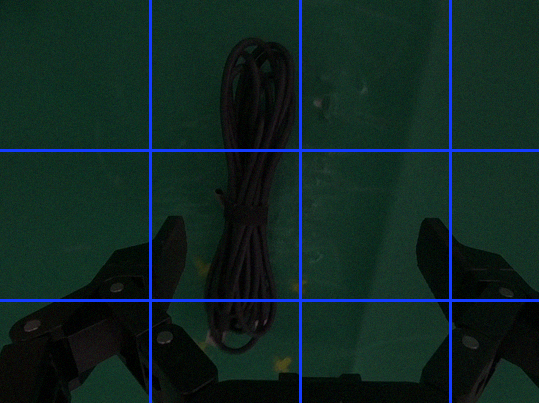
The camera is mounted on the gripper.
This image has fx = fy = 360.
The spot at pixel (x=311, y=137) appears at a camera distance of 20 cm.
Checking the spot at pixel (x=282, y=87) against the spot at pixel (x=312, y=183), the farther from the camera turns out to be the spot at pixel (x=312, y=183).
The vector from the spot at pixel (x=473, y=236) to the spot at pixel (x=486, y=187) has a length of 3 cm.
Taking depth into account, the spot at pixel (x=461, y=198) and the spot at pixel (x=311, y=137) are 10 cm apart.
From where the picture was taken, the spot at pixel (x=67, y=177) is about 21 cm away.
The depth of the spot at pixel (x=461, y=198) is 22 cm.
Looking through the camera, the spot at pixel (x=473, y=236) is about 22 cm away.
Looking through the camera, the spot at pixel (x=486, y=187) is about 21 cm away.
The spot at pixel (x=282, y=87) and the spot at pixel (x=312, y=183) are 6 cm apart.
